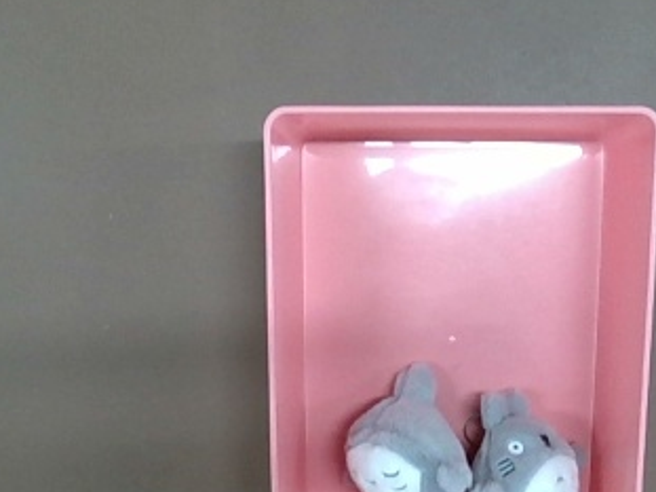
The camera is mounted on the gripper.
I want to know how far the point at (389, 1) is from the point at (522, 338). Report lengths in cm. 26.1 cm
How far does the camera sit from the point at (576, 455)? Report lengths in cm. 59.0 cm
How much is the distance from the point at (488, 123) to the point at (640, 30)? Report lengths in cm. 14.6 cm
